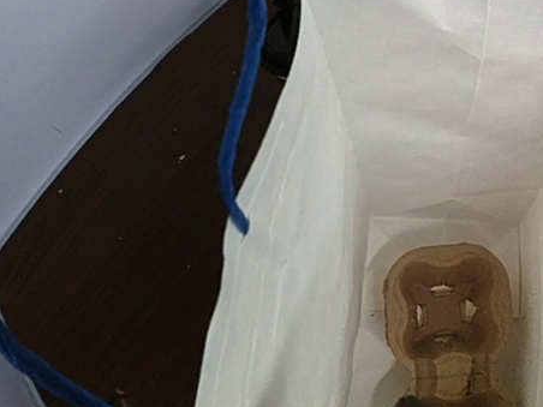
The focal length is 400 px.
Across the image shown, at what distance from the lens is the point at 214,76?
1.766 feet

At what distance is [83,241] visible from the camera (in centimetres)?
49.9

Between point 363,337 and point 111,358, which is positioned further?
point 111,358

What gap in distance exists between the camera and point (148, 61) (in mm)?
602

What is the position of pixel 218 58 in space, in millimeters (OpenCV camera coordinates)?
(-76, -208, 551)

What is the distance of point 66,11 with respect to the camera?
1.511 ft

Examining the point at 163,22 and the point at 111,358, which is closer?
the point at 111,358

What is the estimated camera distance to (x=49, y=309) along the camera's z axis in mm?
475

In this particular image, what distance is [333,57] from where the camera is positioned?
0.634 feet

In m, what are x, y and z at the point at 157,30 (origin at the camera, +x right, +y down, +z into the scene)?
(-0.178, -0.274, 0.582)

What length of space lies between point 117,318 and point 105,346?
0.037 metres

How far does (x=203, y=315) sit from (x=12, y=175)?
39.2 centimetres

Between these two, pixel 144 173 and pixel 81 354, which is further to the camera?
pixel 144 173

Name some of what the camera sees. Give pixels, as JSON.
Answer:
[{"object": "cardboard cup carrier", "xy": [447, 324]}]

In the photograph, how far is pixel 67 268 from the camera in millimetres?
491

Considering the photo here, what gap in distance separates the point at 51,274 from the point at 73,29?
345mm

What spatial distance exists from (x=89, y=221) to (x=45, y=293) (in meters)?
0.121

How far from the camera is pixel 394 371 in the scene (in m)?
0.327
